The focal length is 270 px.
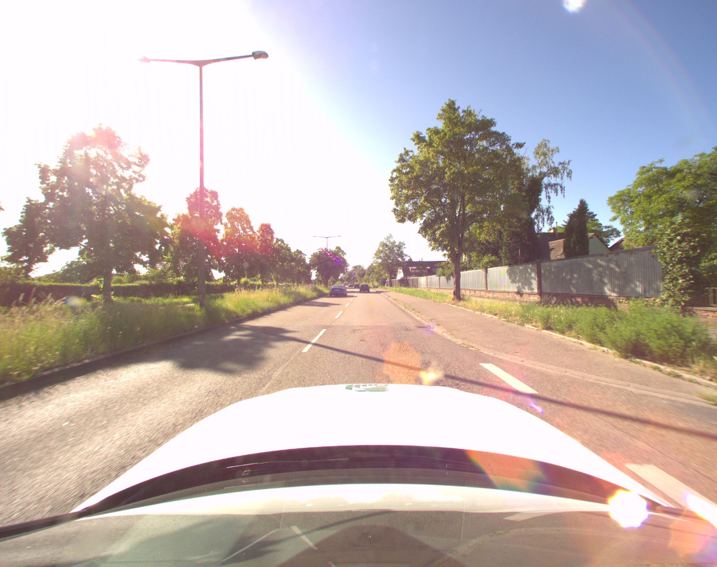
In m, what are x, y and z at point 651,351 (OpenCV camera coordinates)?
(5.07, 1.20, 4.72)

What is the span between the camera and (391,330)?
29.1 feet

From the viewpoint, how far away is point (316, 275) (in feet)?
167

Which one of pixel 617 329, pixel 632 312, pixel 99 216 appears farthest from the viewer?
pixel 99 216

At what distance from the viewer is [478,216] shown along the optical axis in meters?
14.5

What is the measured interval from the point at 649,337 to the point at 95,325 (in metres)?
11.2

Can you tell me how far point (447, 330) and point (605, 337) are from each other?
390cm

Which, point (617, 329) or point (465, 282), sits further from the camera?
point (465, 282)

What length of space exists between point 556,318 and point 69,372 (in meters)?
10.4

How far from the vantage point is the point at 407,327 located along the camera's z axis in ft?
31.6

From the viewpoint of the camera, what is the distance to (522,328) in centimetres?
786

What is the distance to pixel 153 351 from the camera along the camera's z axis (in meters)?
6.40

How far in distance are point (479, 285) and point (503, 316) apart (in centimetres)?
1216

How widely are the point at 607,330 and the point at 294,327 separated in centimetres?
861

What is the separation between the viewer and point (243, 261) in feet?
152

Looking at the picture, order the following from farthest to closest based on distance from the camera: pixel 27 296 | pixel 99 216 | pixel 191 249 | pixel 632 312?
pixel 191 249
pixel 99 216
pixel 27 296
pixel 632 312

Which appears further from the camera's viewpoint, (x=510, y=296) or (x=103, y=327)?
(x=510, y=296)

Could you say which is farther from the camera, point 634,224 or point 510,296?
point 634,224

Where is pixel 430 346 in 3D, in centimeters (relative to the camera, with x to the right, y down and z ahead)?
(168, 158, 668)

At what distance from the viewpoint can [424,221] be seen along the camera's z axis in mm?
16743

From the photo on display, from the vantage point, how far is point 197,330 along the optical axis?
8.32 m

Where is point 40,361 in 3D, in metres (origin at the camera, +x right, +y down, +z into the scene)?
(-5.48, 1.34, 4.56)

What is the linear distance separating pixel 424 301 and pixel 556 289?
8922 millimetres
